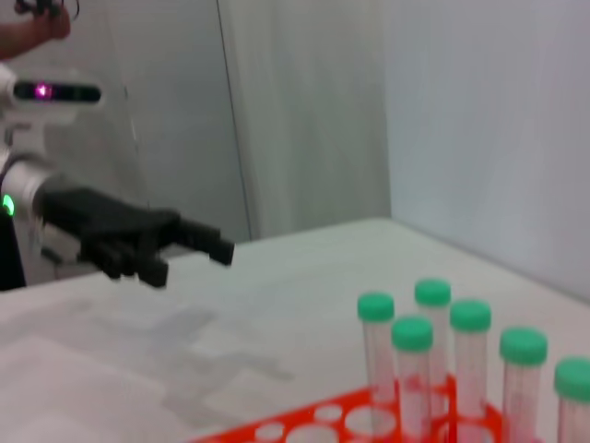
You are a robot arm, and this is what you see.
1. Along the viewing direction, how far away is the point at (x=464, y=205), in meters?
0.747 m.
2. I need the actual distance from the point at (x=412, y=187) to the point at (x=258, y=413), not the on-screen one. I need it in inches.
19.9 in.
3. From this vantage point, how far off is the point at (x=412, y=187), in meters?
0.853 m.
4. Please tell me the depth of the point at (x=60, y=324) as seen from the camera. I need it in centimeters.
61.4 cm.
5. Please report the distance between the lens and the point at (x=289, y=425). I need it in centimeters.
31.4 cm.
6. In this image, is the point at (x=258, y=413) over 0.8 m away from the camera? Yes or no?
No.
